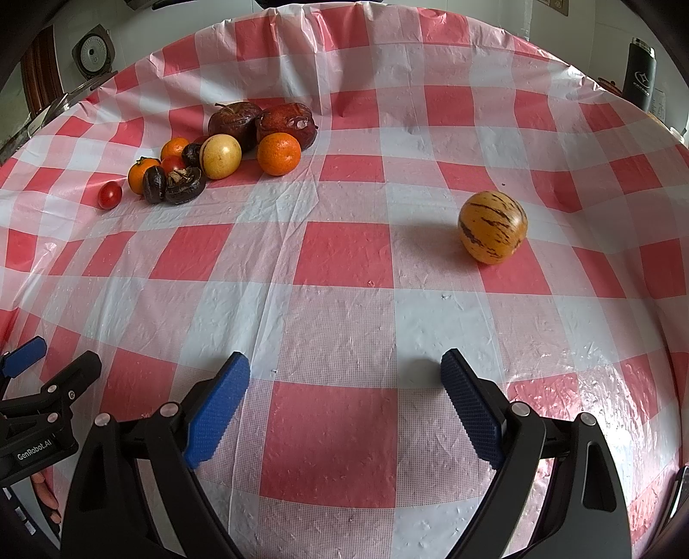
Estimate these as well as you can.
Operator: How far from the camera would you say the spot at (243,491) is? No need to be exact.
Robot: roughly 3 in
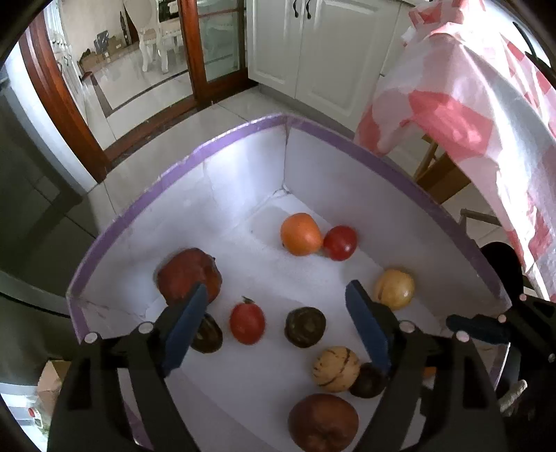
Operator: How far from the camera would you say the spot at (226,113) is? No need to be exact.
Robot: roughly 42 in
